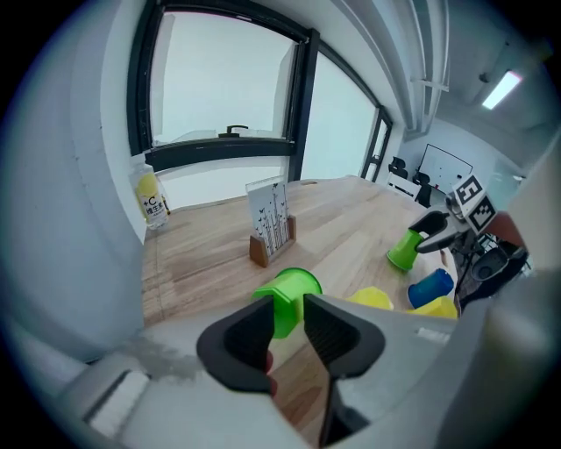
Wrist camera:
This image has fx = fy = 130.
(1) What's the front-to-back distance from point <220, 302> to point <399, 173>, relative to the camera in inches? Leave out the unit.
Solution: 64.6
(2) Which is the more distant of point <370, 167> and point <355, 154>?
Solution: point <370, 167>
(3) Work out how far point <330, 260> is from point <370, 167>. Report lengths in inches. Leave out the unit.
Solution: 106.8
